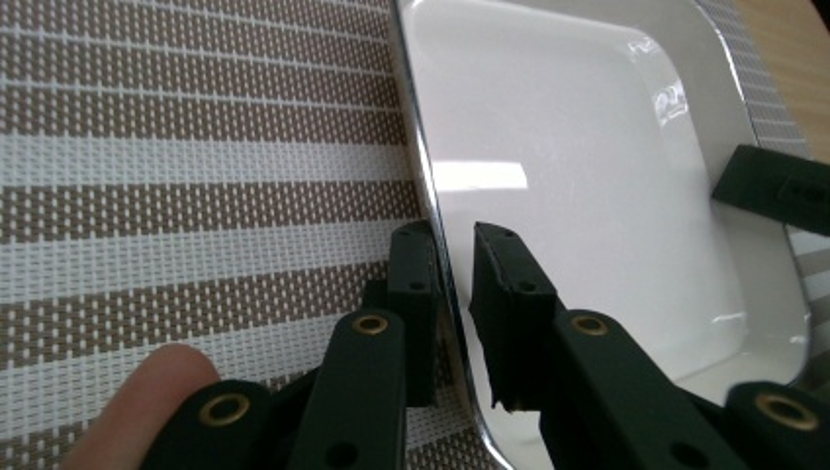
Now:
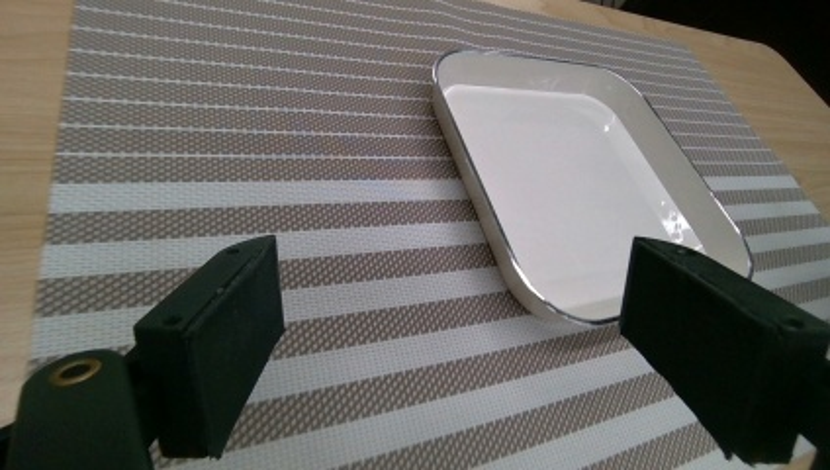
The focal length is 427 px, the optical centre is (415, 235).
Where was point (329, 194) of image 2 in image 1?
[164, 166]
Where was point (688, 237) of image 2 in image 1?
[699, 241]
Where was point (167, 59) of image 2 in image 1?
out of view
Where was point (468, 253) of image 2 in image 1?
hidden
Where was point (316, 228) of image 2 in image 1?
[126, 231]
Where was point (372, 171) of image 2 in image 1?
[255, 125]
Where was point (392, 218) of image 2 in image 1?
[279, 212]
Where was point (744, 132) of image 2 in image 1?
[769, 98]
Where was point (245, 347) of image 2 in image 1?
on the gripper
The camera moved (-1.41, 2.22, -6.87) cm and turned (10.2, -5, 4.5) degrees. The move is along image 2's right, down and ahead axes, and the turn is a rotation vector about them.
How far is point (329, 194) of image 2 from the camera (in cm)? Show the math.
In image 1: (164, 166)
Lens distortion: small
Corrected for the turn = (164, 166) rotated by (-10.2, 5, -4.5) degrees = (212, 261)
Shift in x = 212 - 329 = -117 px
Pixels from centre = 212 - 415 = -203 px
Depth = (focal length · move right - pixels from centre · move ahead) / shift = (427 · (-1.41) - (-203) · (-6.87)) / (-117) = (-602.07 - 1394.61) / (-117) = -1996.68 / (-117) = 17.1 cm
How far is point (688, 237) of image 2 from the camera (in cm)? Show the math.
In image 1: (699, 241)
Lens distortion: small
Corrected for the turn = (699, 241) rotated by (-10.2, 5, -4.5) degrees = (764, 295)
Shift in x = 764 - 688 = 76 px
Pixels from centre = 764 - 415 = 349 px
Depth = (focal length · move right - pixels from centre · move ahead) / shift = (427 · (-1.41) - 349 · (-6.87)) / 76 = (-602.07 - (-2397.63)) / 76 = 1795.56 / 76 = 23.6 cm
